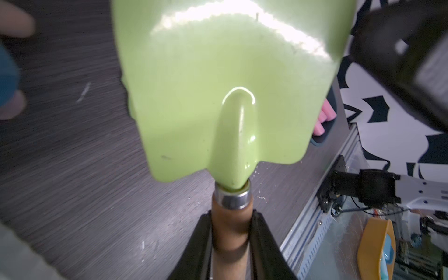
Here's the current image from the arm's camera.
Query: Would the spot at 304,129 be farther from the viewpoint than the spot at 79,149?
Result: No
Query: Quick one: depth of the green shovel at 225,85?
Result: Approximately 2.2 inches
Query: Roughly how much farther back than the spot at 87,150 is the spot at 374,231?
Result: Approximately 16.1 inches
